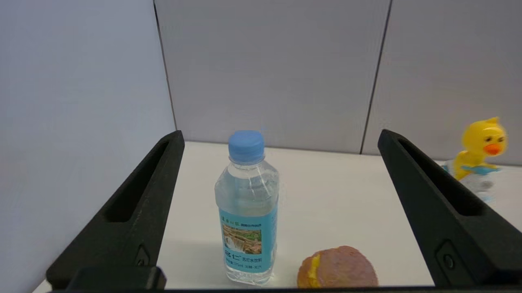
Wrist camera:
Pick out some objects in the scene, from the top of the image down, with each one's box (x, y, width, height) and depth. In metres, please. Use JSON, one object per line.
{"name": "yellow duck toy", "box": [452, 117, 55, 63], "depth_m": 0.388}
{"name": "clear plastic water bottle", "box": [215, 131, 64, 154], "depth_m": 0.237}
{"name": "brown bread bun", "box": [297, 246, 81, 42], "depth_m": 0.250}

